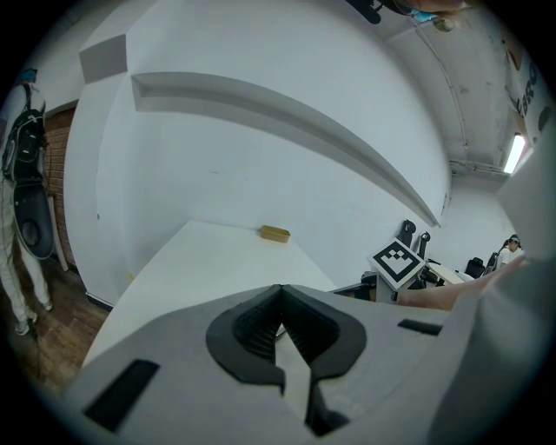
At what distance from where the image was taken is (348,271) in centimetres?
120.2

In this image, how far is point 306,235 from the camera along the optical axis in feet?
3.01

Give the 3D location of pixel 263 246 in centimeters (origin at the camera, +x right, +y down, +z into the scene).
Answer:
(-7.1, 12.3, 62.1)

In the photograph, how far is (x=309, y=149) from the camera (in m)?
0.76

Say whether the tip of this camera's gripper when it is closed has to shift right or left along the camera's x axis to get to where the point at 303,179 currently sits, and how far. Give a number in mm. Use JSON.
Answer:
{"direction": "right", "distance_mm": 151}

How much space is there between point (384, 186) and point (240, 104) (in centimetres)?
136.2

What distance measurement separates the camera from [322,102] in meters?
0.54

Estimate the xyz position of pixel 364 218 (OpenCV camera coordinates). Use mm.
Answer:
(776, -21, 1062)

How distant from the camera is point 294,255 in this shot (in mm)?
609

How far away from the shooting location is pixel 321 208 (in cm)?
89.2

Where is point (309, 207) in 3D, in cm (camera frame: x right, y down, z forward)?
(21.0, -9.2, 86.5)

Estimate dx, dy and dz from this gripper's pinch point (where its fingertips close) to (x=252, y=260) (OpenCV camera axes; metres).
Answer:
(-0.106, 0.096, 0.368)

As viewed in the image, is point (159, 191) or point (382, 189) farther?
point (382, 189)

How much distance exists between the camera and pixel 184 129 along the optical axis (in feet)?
1.73

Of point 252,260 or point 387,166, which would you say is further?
point 387,166

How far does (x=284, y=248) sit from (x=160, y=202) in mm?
739

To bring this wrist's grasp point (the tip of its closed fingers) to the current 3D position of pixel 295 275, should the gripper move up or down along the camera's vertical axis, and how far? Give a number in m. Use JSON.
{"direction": "down", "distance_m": 0.145}

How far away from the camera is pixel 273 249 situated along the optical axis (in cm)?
61.5

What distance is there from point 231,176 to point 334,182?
2.253 feet

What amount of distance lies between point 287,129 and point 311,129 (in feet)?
0.55

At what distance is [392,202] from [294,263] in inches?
53.76

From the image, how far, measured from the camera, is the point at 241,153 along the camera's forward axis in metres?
0.66

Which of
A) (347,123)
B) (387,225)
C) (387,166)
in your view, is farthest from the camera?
(387,225)

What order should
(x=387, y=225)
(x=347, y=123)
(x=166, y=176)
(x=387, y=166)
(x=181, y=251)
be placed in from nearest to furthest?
1. (x=181, y=251)
2. (x=166, y=176)
3. (x=347, y=123)
4. (x=387, y=166)
5. (x=387, y=225)

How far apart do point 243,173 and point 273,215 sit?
12.04 inches

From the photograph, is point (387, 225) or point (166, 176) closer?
point (166, 176)

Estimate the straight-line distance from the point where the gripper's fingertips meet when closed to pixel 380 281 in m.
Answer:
0.14
